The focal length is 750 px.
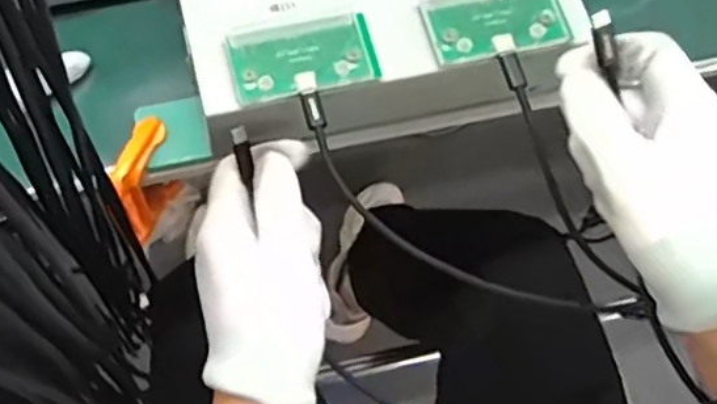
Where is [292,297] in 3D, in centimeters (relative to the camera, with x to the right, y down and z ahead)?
(-3.0, 4.4, 34.2)

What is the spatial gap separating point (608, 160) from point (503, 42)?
96mm

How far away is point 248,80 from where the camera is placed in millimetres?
384

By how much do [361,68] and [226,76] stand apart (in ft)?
0.232

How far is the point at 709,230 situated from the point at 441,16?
168 mm

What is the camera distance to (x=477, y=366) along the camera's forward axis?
0.690 m

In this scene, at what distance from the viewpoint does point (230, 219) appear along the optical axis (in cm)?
35.5

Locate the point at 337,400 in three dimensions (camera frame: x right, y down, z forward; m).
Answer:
(-0.030, 0.271, 1.022)

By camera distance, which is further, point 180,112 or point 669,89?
point 180,112

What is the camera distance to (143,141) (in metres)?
0.419

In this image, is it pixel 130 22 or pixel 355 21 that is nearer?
pixel 355 21

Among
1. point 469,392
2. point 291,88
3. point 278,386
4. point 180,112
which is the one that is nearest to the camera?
point 278,386

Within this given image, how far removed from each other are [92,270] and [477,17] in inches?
11.67

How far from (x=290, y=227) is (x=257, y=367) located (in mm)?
67

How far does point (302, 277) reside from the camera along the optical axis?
345mm

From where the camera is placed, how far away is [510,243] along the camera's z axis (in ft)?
2.637

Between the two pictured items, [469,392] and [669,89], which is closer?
[669,89]

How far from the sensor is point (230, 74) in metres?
0.392

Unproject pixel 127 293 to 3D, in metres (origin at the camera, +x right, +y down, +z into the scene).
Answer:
(-0.161, 0.063, 0.510)

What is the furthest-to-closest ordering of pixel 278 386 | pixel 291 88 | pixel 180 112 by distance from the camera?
pixel 180 112 → pixel 291 88 → pixel 278 386

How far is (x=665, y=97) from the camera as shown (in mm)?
356

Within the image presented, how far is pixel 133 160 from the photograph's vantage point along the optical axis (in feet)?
1.342
